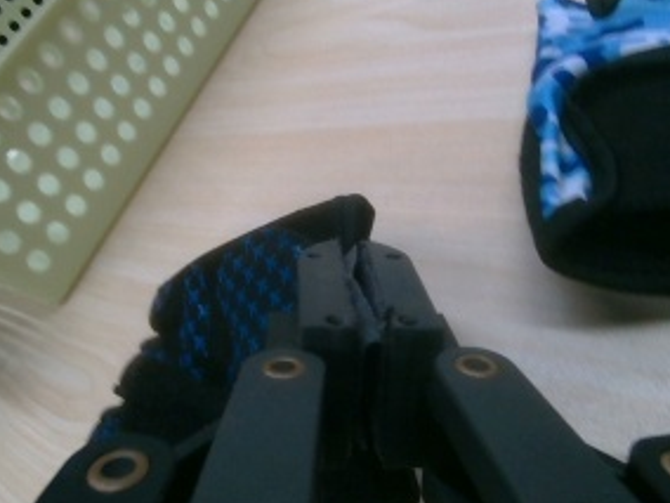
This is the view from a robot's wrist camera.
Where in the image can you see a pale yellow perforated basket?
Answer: (27, 142)
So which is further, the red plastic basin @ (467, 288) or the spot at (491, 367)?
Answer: Can't see any red plastic basin
